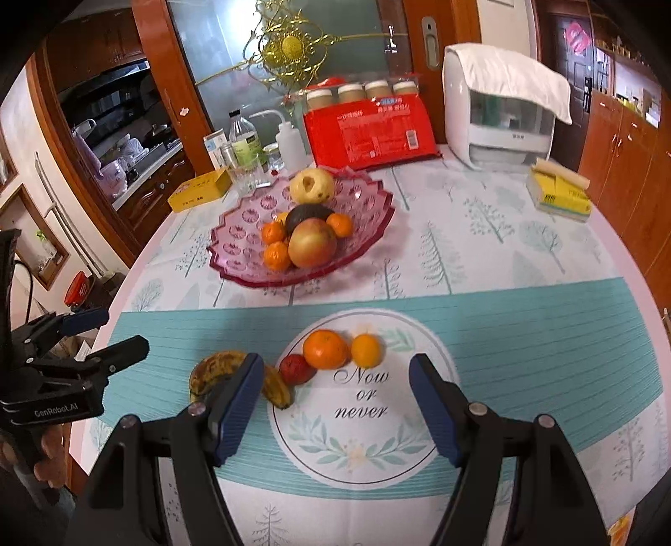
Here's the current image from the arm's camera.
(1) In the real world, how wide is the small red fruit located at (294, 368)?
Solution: 3.4 centimetres
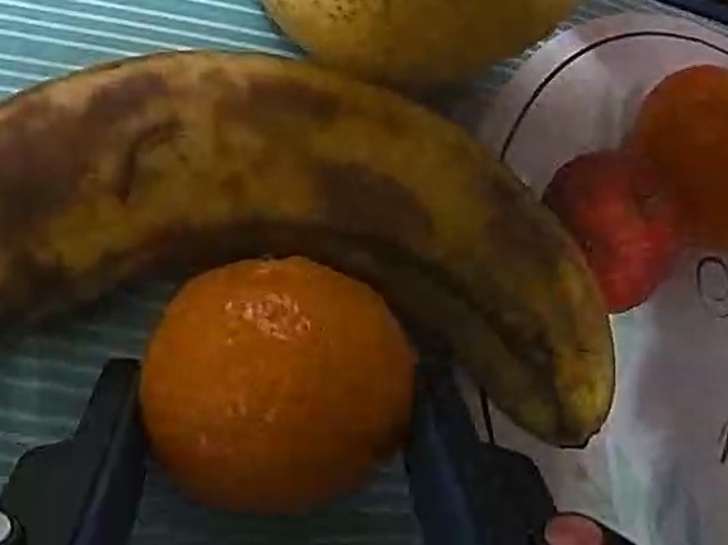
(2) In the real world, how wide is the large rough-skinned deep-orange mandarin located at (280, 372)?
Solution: 4.0 centimetres
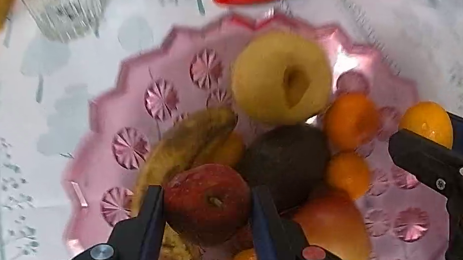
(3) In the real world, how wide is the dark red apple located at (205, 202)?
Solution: 3.2 centimetres
